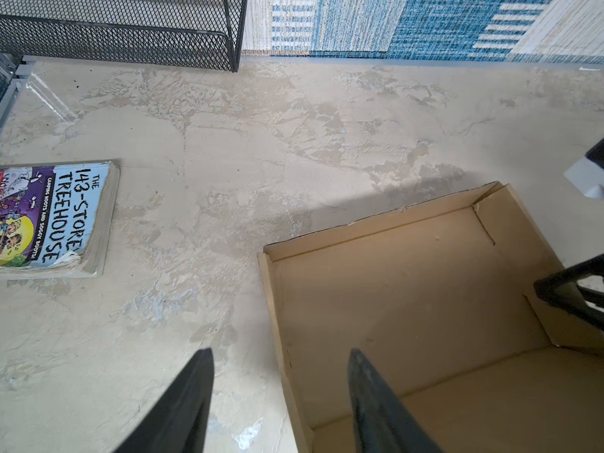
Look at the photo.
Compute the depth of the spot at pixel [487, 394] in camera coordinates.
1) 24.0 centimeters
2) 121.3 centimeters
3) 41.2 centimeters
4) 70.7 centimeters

1)

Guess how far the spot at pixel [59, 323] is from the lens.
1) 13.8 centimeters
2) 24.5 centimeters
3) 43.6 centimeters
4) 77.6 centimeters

2)

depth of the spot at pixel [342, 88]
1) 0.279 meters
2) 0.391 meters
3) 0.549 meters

2)

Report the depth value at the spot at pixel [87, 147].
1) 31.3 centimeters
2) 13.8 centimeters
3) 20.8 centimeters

1)

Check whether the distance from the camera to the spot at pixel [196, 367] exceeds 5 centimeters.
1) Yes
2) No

1)

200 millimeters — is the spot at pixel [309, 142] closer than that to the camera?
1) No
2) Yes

1)

